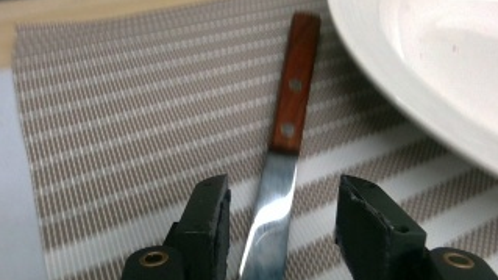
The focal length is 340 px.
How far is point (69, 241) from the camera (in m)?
0.116
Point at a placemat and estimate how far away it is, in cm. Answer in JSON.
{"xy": [147, 88], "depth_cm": 15.7}
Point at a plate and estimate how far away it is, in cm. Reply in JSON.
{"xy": [472, 58], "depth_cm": 18.2}
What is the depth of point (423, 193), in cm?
14.1
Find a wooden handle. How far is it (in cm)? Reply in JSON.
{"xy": [306, 22], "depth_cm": 18.5}
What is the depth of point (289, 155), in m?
0.139
